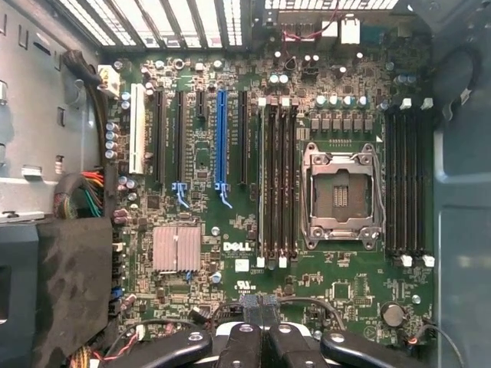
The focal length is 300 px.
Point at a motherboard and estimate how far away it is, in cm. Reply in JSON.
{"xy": [273, 176], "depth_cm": 29.5}
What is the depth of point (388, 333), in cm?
29.1
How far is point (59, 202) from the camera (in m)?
0.228
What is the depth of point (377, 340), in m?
0.291
